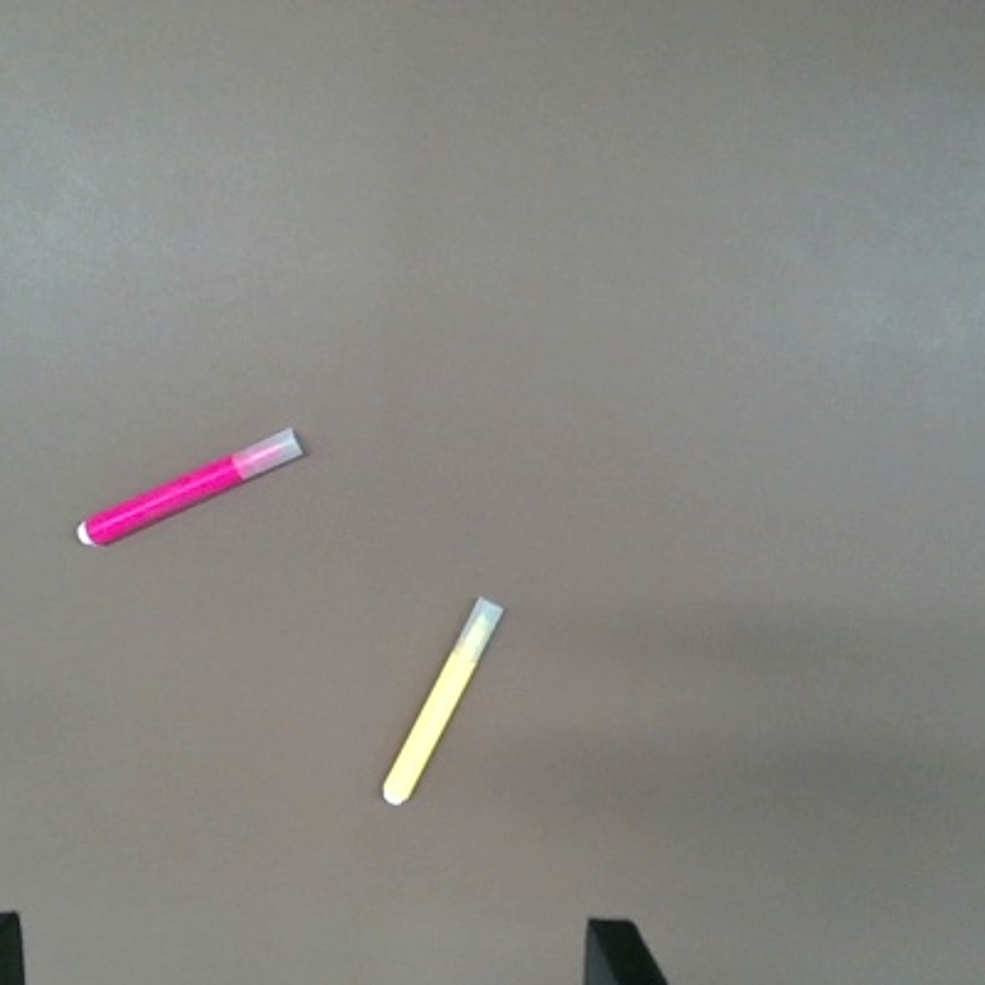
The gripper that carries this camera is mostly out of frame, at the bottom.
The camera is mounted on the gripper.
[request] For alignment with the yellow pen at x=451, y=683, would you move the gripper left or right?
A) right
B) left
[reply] A)
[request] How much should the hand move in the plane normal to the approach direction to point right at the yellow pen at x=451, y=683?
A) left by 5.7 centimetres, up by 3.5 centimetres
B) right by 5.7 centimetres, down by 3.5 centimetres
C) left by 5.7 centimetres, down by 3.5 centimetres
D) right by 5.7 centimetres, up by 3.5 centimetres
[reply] B)
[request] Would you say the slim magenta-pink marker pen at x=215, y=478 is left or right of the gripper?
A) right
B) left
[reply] B)
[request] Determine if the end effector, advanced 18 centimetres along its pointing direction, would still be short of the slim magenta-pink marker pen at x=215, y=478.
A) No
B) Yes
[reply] B)
